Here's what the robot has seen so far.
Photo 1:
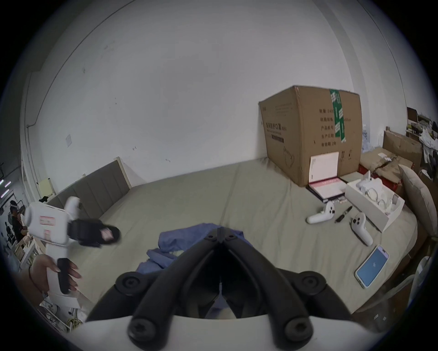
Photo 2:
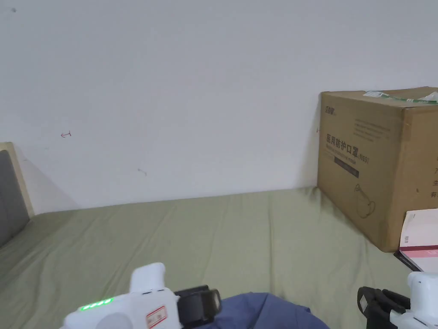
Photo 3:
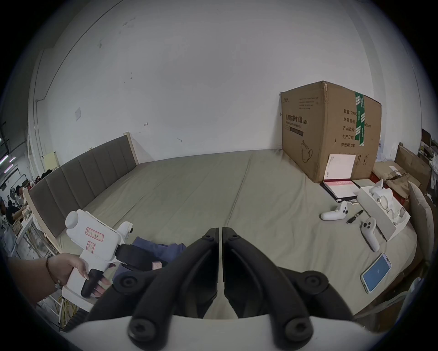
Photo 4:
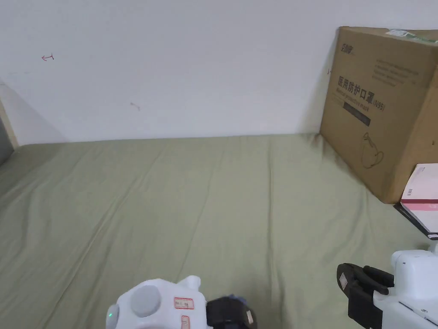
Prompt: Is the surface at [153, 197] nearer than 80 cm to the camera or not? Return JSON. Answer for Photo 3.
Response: {"value": true}

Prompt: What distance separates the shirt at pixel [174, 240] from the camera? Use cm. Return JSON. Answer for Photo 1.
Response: {"value_cm": 41.9}

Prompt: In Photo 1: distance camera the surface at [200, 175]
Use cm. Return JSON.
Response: {"value_cm": 107.6}

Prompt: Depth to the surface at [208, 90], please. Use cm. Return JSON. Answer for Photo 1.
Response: {"value_cm": 93.8}

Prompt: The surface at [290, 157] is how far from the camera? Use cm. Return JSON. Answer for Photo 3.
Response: {"value_cm": 88.0}

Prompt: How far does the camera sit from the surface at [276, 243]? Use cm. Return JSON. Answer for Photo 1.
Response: {"value_cm": 35.5}

